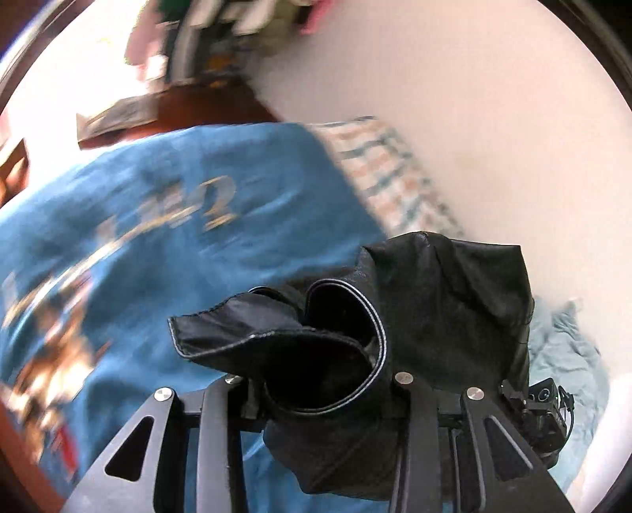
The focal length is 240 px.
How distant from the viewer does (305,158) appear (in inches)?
23.67

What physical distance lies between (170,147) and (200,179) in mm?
110

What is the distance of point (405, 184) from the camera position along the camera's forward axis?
85.4 centimetres

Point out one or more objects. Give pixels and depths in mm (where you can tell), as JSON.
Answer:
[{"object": "striped cloth", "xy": [387, 169], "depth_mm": 835}, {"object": "pale blue cloth", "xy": [565, 351]}, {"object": "black garment", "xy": [415, 308]}, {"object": "blue printed bedspread", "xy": [189, 245], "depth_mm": 347}]

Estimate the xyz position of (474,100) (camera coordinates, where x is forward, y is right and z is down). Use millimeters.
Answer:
(686, 656, -686)

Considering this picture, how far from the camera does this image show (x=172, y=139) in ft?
1.301

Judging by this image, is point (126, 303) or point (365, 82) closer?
point (126, 303)

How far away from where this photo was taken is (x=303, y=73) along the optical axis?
1.092 m

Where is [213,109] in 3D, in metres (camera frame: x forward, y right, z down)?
(1.230, -0.663, -0.993)

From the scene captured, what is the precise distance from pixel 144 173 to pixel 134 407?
1.225ft

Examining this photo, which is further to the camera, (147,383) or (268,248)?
(268,248)

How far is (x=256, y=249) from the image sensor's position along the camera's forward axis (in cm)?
41.3

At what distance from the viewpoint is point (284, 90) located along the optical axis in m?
1.216

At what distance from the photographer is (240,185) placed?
447 millimetres

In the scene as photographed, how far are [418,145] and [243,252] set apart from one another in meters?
0.939

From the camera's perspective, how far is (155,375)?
243mm

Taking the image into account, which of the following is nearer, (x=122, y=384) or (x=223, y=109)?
(x=122, y=384)

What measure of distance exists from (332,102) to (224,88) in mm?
945
